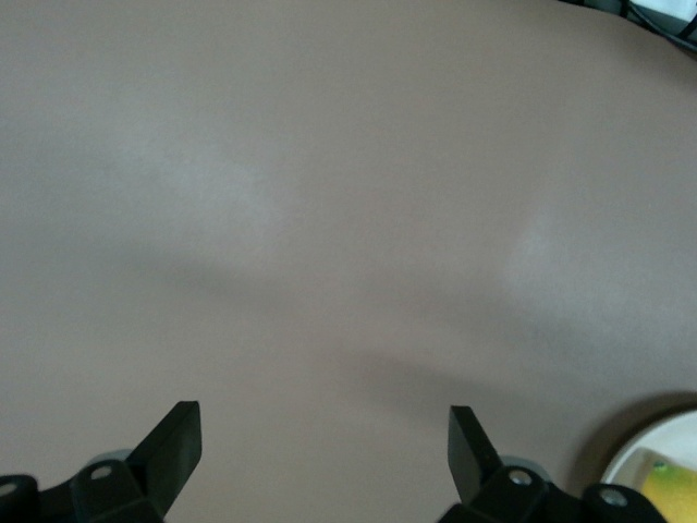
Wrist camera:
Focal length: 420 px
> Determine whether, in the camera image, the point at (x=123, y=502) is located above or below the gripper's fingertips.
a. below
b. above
a. below
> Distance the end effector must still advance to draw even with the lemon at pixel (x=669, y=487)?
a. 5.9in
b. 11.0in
a. 5.9in
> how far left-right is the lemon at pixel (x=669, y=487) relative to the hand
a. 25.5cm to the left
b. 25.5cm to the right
b. 25.5cm to the right
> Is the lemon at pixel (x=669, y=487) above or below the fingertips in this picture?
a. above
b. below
b. below
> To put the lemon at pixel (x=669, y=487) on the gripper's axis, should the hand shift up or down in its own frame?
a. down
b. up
a. down
